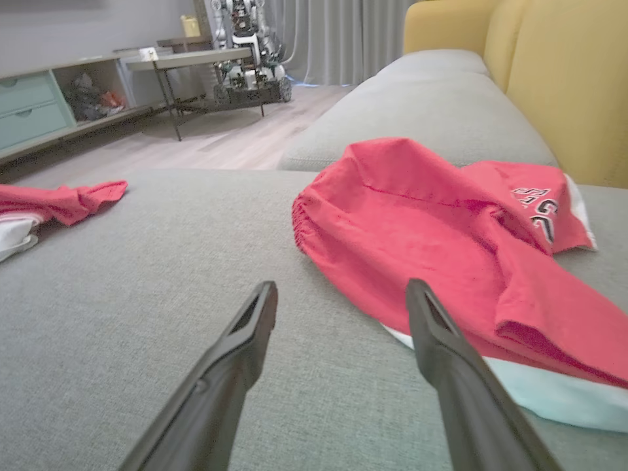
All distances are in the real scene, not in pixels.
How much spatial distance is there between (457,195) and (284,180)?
24.8 centimetres

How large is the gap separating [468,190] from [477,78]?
1147mm

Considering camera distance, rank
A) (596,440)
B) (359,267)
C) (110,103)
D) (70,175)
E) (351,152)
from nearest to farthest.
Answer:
1. (596,440)
2. (359,267)
3. (351,152)
4. (70,175)
5. (110,103)

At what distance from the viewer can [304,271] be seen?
269 mm

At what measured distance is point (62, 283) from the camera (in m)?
0.304

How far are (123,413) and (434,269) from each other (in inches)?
8.46

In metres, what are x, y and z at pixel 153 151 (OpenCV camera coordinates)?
(-0.930, -0.488, 1.945)

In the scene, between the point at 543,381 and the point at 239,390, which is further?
the point at 543,381

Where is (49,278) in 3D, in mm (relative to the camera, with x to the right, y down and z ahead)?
(-247, 40, 314)

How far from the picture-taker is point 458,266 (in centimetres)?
22.5

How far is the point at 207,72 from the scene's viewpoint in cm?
308.8

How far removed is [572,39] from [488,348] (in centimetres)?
76.5

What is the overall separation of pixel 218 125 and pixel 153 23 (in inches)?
45.90

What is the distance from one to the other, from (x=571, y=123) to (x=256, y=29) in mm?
2689

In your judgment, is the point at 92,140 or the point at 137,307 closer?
the point at 137,307

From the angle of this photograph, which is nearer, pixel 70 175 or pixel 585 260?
pixel 585 260

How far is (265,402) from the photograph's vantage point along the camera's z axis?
188 millimetres

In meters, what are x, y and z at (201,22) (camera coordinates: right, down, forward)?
(-1.018, -1.927, 2.969)

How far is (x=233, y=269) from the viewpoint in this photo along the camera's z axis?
284 mm

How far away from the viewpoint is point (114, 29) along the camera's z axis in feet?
7.809

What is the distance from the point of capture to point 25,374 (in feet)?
0.762

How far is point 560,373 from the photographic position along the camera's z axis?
0.158 metres

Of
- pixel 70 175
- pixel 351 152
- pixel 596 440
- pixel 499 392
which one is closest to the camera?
pixel 499 392
